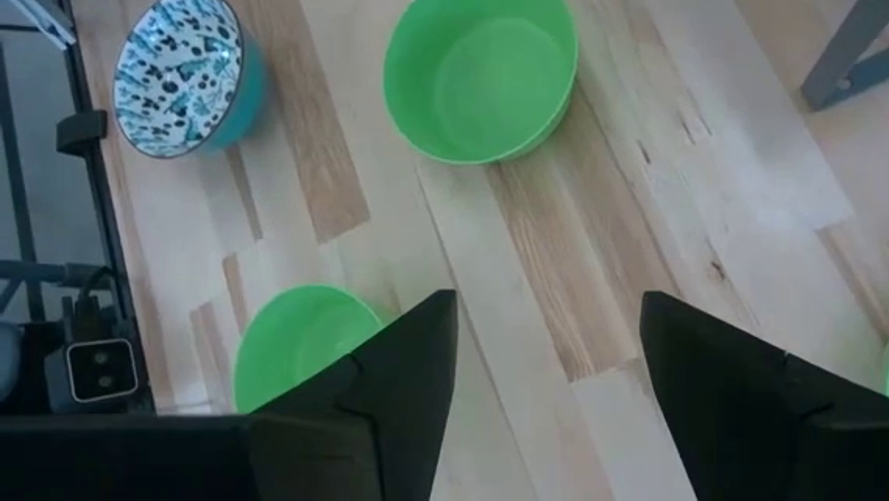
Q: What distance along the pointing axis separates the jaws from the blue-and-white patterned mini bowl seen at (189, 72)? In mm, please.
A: Roughly 315mm
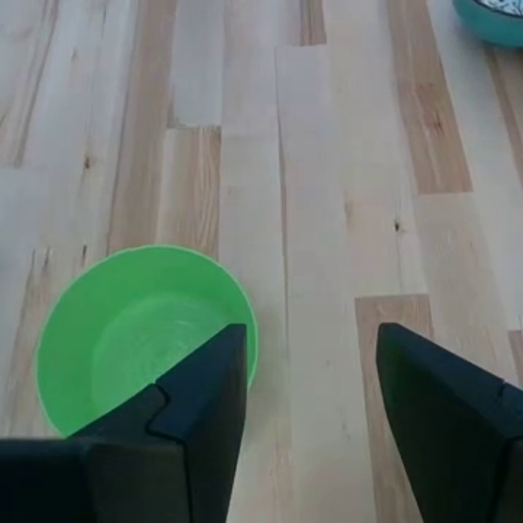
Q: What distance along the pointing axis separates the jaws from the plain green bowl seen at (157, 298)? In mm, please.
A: Roughly 180mm
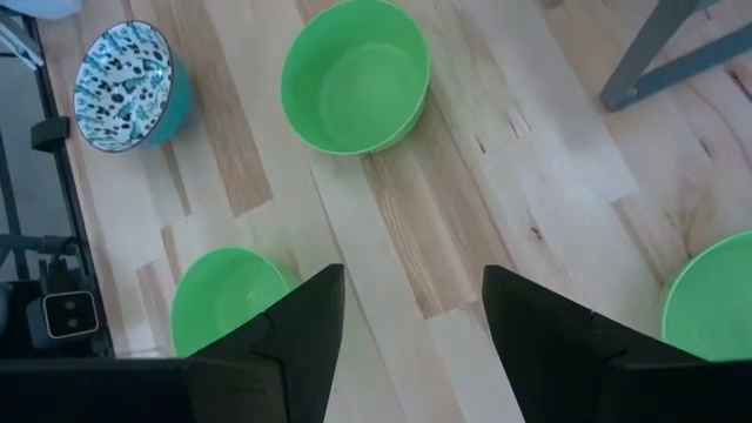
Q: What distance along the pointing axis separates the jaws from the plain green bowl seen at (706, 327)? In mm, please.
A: Roughly 102mm
